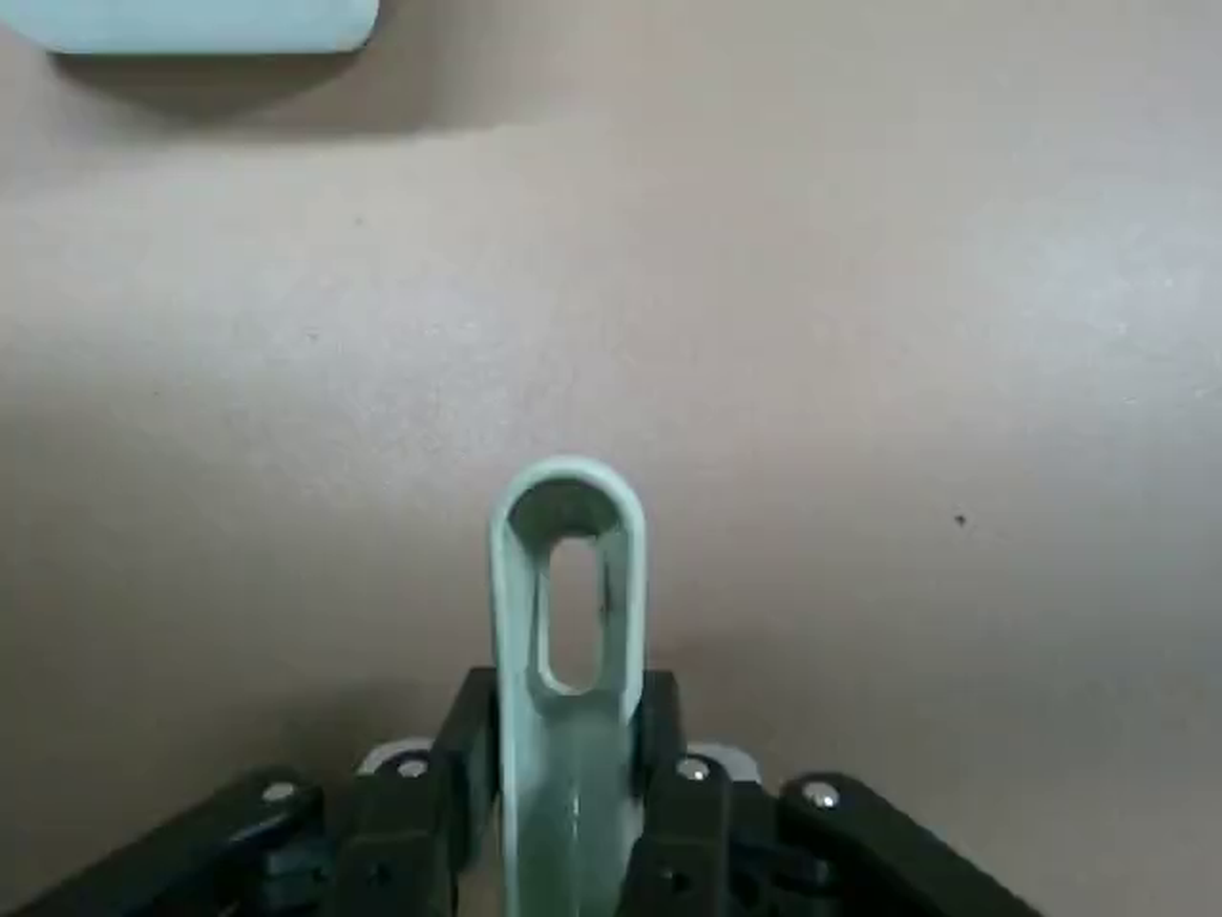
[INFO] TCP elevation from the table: 3.2 inches
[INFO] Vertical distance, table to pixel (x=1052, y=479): 0.0 inches
